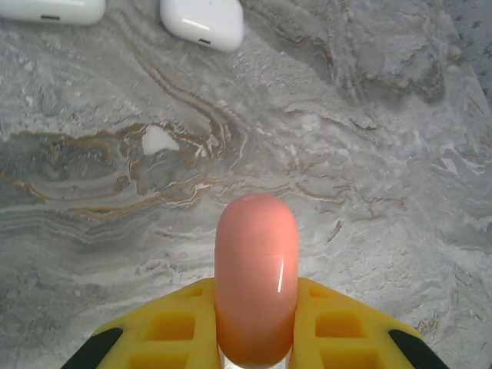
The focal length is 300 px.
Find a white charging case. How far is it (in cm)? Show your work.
Location: (211, 23)
Endpoints: (164, 26), (242, 26)
Apparent size = 242 − 164 = 78 px
Actual size ≈ 5.4 cm
Depth = focal length × actual size / apparent size = 300 × 5.4 / 78 = 20.8 cm
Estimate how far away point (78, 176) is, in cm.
15.1
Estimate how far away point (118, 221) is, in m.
0.155
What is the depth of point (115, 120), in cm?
16.8
